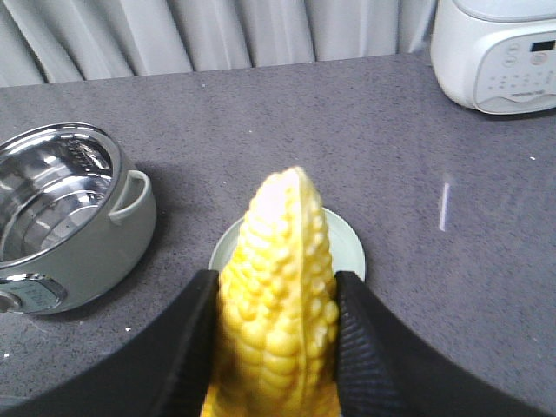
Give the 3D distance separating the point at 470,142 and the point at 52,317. 627 mm
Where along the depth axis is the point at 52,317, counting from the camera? 565 mm
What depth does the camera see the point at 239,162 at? 687 mm
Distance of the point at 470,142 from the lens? 631 mm
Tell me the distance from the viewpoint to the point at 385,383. 73 mm
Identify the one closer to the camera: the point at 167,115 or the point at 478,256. The point at 478,256
